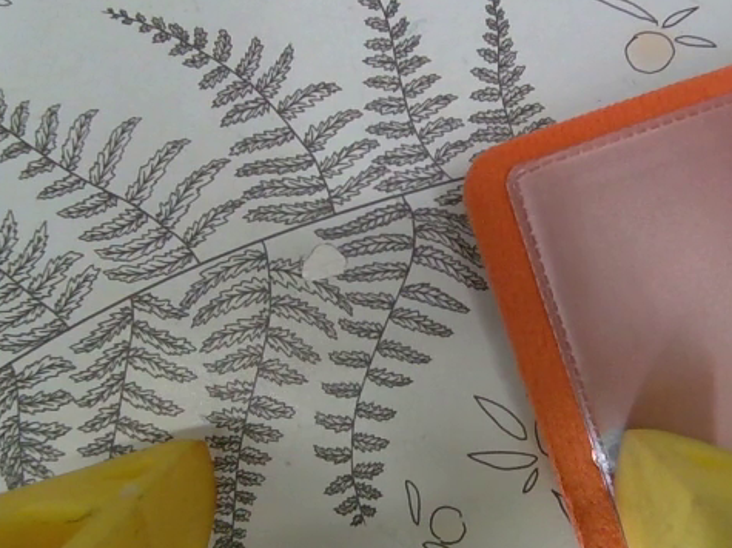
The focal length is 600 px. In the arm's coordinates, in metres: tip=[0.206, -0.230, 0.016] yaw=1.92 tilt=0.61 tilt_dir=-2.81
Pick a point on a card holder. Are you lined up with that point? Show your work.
Card holder: at (684, 240)
Spot straight below the gripper: (415, 460)
Gap right in the picture: about 0.044 m
Gap up in the picture: about 0.035 m
Picture right, in the arm's axes = (cos(yaw), sin(yaw)) = (cos(1.92), sin(1.92)) = (-0.342, 0.940)
Picture up, in the arm's axes = (-sin(yaw), cos(yaw)) = (-0.940, -0.342)
Move = gap right * picture right + gap up * picture up = 0.044 * (-0.342, 0.940) + 0.035 * (-0.940, -0.342) = (-0.048, 0.029) m
Target = tip + move = (0.206, -0.230) + (-0.048, 0.029) = (0.158, -0.201) m
Length of the move = sqrt((-0.048)^2 + 0.029^2) = 0.056 m
Lined up (within 0.02 m)? 0.056 >= 0.02, so no
